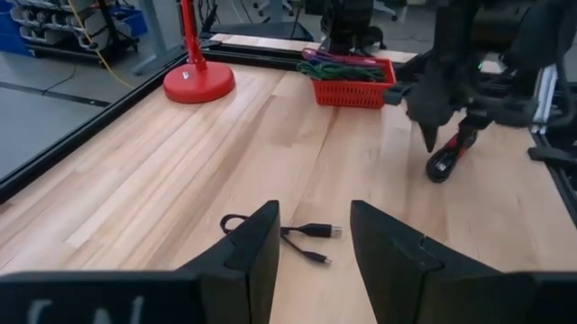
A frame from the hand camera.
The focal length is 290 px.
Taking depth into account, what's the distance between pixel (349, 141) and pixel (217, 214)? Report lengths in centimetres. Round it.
24 centimetres
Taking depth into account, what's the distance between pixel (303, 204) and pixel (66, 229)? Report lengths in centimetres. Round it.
30 centimetres
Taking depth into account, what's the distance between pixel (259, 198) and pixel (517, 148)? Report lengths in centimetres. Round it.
42 centimetres
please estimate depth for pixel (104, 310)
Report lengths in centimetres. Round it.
4 centimetres
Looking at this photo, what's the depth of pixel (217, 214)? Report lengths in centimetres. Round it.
38 centimetres
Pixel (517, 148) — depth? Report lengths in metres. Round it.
0.47 metres
